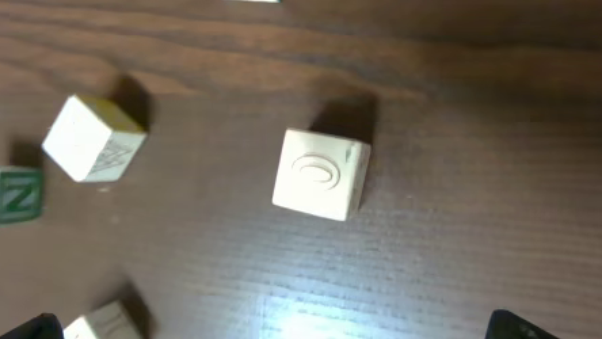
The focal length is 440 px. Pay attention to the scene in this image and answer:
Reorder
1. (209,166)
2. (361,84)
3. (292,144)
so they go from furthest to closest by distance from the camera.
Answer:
1. (209,166)
2. (361,84)
3. (292,144)

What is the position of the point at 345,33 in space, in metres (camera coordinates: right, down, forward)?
(0.019, -0.059, 0.197)

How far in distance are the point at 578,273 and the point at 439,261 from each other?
0.160 ft

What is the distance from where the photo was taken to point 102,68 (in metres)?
0.233

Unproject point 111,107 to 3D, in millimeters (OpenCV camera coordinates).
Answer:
(-97, -32, 220)

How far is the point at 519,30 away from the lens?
0.178m

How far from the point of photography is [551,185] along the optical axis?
17.5cm

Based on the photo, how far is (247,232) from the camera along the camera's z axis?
209 millimetres

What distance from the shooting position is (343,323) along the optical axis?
0.196 m

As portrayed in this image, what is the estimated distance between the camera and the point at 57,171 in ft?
0.796

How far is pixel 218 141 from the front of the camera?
8.41 inches

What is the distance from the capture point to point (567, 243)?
0.173m

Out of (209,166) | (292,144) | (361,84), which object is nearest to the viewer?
(292,144)

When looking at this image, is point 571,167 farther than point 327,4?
No

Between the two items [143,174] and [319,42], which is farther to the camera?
[143,174]

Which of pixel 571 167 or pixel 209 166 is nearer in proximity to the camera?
pixel 571 167

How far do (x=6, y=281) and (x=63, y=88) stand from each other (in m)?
0.126

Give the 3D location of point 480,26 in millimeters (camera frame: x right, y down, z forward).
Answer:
(70, -56, 182)

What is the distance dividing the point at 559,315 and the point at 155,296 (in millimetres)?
183

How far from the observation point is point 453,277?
0.184m

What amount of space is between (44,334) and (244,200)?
13.1 centimetres

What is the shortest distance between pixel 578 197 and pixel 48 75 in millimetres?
267

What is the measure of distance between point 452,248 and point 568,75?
0.257ft
